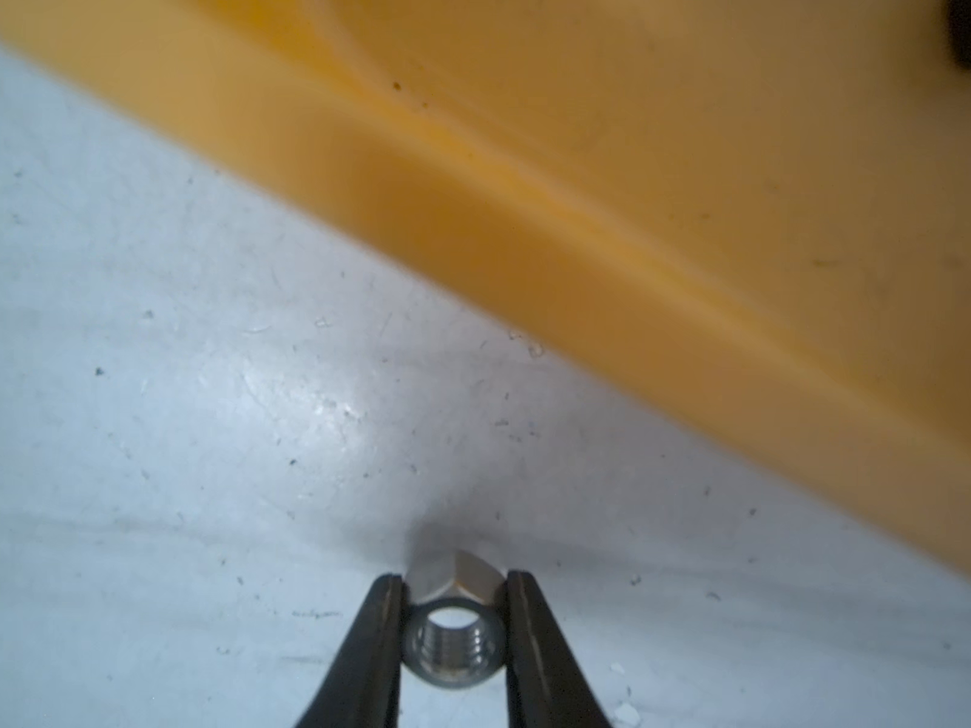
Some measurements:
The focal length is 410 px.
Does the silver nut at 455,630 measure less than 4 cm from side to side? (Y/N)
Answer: Y
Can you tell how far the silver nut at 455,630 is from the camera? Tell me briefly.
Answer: Maybe 8.9 cm.
